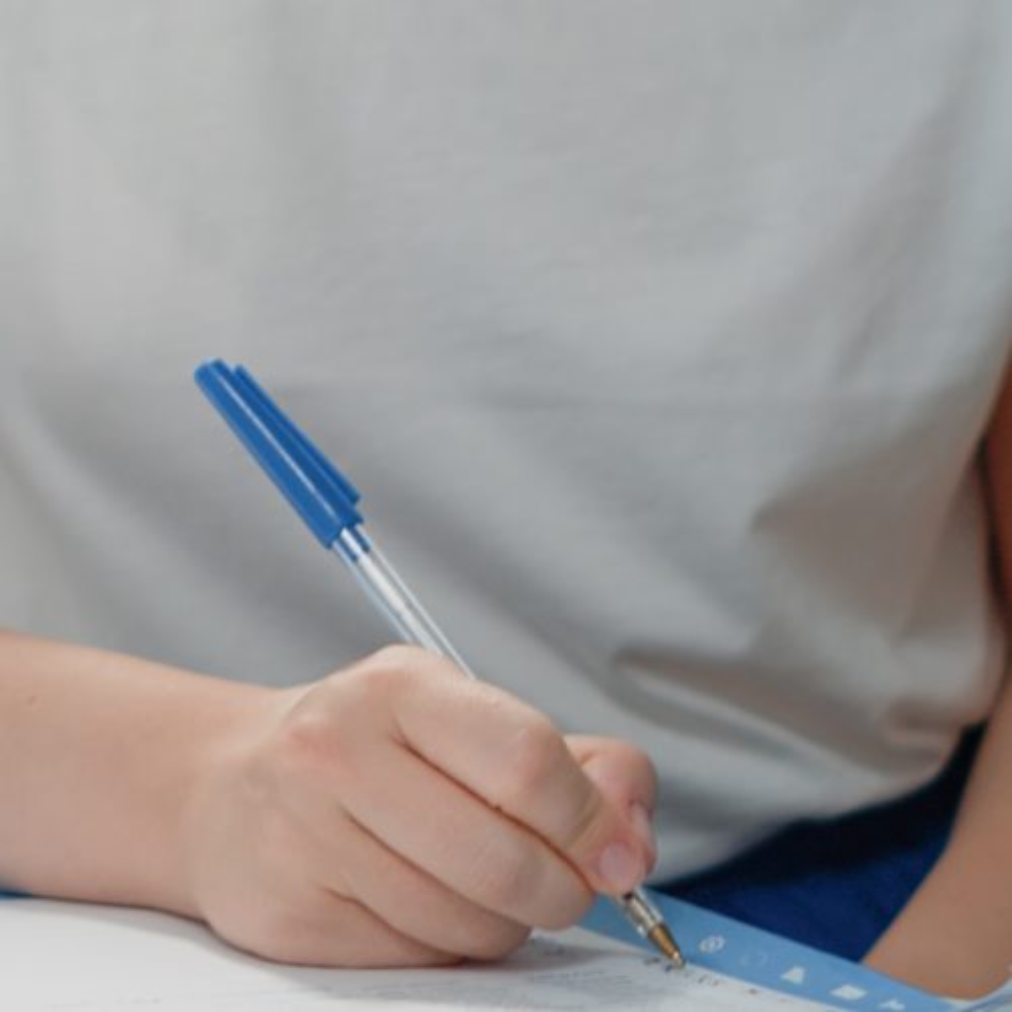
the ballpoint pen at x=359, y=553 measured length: 6 in
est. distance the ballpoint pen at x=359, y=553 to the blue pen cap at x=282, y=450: 1 in
